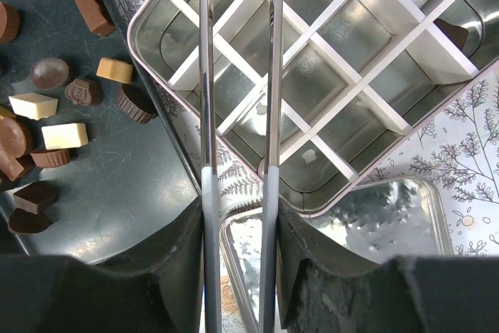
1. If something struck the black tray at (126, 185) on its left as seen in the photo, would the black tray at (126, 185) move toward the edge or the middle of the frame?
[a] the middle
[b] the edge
a
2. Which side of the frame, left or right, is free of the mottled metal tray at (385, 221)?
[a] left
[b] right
a
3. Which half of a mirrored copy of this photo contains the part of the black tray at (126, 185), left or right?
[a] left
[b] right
b
